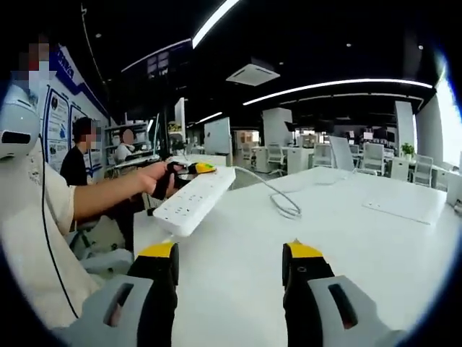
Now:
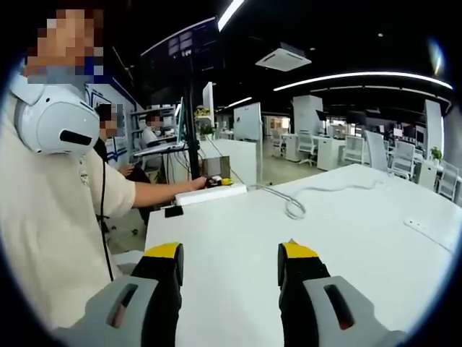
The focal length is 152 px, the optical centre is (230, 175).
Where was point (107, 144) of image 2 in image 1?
[84, 159]
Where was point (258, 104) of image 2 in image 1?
[227, 119]
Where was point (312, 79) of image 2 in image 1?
[281, 91]
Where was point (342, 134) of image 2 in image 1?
[311, 142]
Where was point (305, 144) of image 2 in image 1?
[275, 155]
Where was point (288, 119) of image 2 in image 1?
[258, 132]
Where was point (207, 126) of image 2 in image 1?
[179, 142]
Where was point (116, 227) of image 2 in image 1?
[96, 242]
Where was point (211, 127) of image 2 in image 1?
[182, 143]
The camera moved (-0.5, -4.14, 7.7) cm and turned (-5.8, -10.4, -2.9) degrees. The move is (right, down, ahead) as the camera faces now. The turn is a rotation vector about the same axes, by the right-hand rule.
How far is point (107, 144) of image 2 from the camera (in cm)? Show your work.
Match in image 1: (84, 159)
Lens distortion: too large to triangulate
Estimated depth ~ 211.7 cm
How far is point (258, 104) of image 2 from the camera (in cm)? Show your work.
Match in image 1: (227, 119)
Lens distortion: too large to triangulate
Estimated depth ~ 206.0 cm
